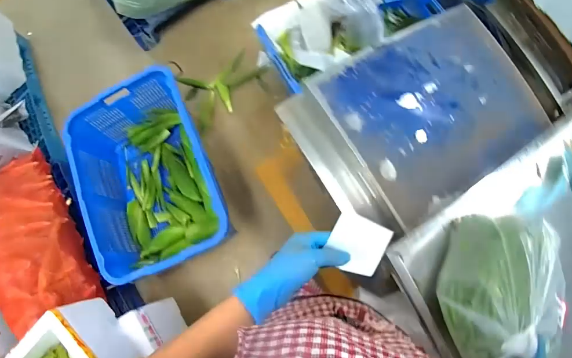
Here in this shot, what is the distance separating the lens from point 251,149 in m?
1.522

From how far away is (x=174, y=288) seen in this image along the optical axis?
55.65 inches

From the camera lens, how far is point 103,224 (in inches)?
46.72

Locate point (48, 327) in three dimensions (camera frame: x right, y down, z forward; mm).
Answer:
(-520, 306, 599)

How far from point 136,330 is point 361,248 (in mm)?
695

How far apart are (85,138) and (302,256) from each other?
3.927 feet

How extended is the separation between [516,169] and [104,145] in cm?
145.2

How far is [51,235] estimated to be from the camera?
1039 mm

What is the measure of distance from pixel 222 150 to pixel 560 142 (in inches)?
49.44

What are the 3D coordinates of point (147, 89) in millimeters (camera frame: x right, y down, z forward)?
(-505, -347, 1230)

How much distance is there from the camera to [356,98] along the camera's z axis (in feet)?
2.845

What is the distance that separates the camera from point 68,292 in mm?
985

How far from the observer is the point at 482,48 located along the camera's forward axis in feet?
2.834

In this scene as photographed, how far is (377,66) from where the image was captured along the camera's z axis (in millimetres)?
878

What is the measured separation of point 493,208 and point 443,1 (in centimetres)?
112.9

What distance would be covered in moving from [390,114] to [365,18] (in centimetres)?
56.3

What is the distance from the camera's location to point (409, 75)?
34.13 inches

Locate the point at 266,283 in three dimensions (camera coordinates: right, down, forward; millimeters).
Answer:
(-21, 112, 371)
